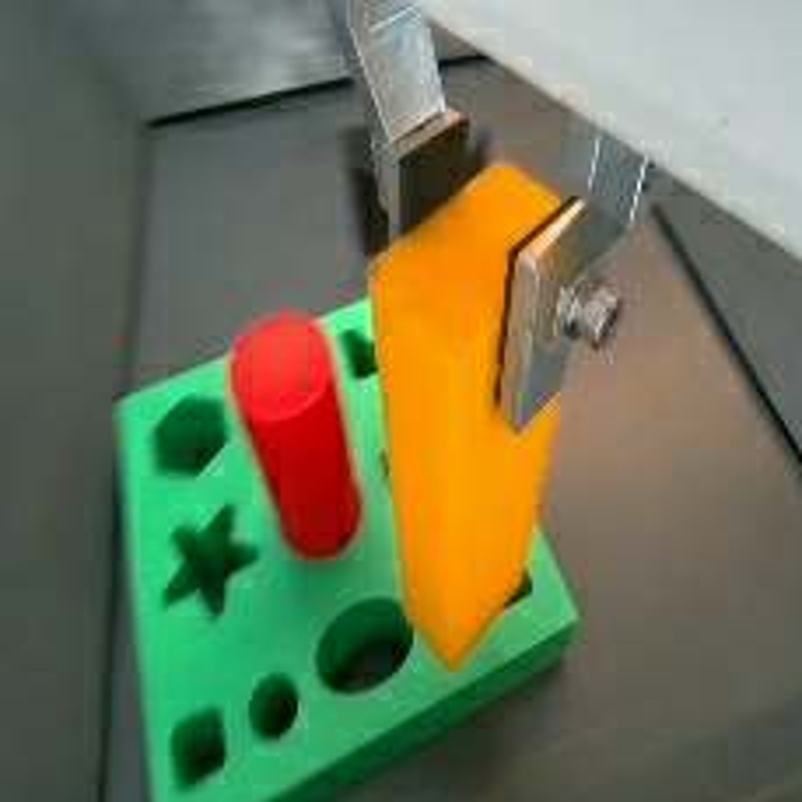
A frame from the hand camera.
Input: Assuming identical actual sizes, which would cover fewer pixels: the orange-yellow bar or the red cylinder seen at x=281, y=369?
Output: The red cylinder.
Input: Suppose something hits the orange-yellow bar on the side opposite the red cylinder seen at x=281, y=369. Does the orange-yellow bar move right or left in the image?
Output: Left.
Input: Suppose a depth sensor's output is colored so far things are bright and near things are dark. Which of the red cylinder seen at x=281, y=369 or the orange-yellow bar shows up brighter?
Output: The red cylinder.
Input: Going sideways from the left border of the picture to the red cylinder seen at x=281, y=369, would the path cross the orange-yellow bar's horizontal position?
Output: No.
